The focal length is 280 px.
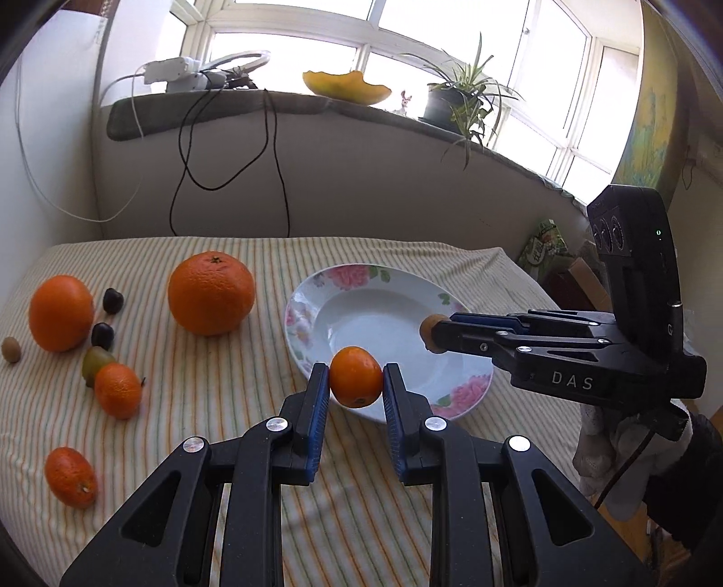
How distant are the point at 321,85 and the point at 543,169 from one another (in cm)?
185.5

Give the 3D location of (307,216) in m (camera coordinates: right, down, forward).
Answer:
(-0.100, -0.172, 0.543)

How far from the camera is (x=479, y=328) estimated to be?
0.146 meters

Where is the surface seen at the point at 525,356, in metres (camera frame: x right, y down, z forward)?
(0.073, 0.024, 0.102)

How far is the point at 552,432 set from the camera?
0.643 ft

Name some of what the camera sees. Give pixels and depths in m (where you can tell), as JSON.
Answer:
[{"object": "white flowered plate", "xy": [312, 297], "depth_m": 0.235}, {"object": "striped cloth", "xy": [203, 398], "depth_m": 0.166}, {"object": "small brown fruit", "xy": [10, 349]}, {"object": "back wall", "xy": [180, 171]}, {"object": "green fruit", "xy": [96, 360]}, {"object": "small orange mandarin", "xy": [355, 377], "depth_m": 0.113}]

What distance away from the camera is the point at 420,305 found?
276 millimetres

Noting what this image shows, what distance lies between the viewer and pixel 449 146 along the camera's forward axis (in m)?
0.516

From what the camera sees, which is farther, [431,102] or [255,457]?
[431,102]

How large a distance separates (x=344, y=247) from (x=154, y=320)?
0.249 meters

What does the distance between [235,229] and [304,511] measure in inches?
19.99

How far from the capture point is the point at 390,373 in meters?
0.109

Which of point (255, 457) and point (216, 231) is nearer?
point (255, 457)

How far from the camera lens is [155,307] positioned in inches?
8.27

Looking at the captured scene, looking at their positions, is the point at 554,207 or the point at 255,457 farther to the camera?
the point at 554,207

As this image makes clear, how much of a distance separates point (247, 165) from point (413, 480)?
1.668 feet

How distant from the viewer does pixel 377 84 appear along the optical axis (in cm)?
39.7

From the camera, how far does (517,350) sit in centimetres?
10.7
